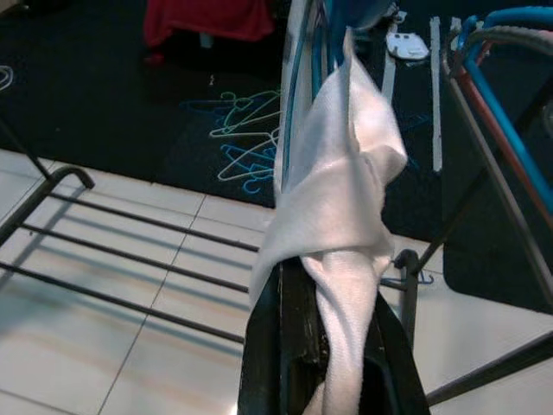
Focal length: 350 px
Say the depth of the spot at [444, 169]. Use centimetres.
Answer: Depth: 115.0 cm.
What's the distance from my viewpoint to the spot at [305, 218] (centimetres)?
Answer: Somewhere near 8.1 cm.
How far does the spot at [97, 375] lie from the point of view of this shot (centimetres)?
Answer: Roughly 82.3 cm from the viewpoint.
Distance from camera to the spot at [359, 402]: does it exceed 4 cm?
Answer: Yes.
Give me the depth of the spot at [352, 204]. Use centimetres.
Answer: The spot at [352, 204] sits about 7.9 cm away.
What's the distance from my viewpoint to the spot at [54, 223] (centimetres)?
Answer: The depth is 102.5 cm.
